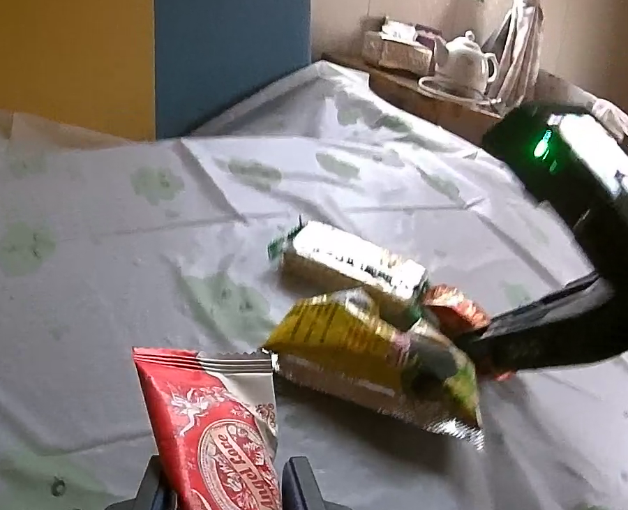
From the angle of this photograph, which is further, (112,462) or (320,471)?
(320,471)

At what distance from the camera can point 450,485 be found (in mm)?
169

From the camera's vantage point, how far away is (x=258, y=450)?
0.346ft

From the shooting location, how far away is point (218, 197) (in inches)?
13.57

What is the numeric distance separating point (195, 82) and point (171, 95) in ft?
0.204

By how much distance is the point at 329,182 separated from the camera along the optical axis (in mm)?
417

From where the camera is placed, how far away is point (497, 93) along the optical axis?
1.509m

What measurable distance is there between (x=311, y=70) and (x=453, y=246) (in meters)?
0.762

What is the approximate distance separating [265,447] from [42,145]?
83.4 cm

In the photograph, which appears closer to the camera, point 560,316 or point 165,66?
point 560,316

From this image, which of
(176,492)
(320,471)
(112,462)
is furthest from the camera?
(320,471)

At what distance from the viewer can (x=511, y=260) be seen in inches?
15.11

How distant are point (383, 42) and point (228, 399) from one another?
1242 mm

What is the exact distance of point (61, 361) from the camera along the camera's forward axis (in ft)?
0.576

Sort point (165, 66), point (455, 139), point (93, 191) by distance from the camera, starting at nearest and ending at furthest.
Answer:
point (93, 191), point (455, 139), point (165, 66)

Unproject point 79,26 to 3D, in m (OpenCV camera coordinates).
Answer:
(-0.444, -0.516, 0.718)

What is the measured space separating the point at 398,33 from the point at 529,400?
1209 millimetres

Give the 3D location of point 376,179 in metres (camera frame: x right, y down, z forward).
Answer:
(0.068, -0.082, 0.452)

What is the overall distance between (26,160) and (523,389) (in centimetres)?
46.4

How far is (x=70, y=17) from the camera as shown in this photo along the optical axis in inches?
27.58

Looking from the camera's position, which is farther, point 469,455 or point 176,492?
point 469,455

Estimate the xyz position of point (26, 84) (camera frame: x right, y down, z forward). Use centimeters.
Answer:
(-56.4, -40.3, 70.8)

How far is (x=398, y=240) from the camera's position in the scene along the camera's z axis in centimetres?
35.3
